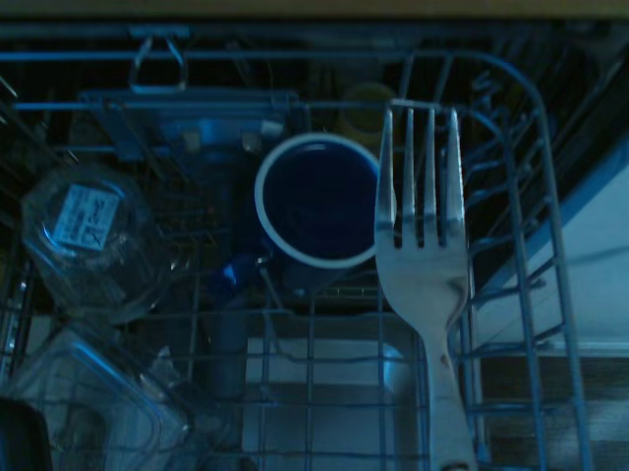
The blue mug at (319, 201) lies at roughly 14.0 inches from the camera.
Measured from the camera, the spot at pixel (596, 216) is 17.4 inches away.
The spot at pixel (567, 167) appears at a camera distance of 14.9 inches.
Of the two, the spot at pixel (425, 44) and the spot at pixel (244, 331), the one nearest the camera is the spot at pixel (425, 44).
From the look of it, the spot at pixel (69, 213) is 12.2 inches from the camera.
In this image, the depth of the spot at pixel (391, 47) is roughly 12.2 inches.
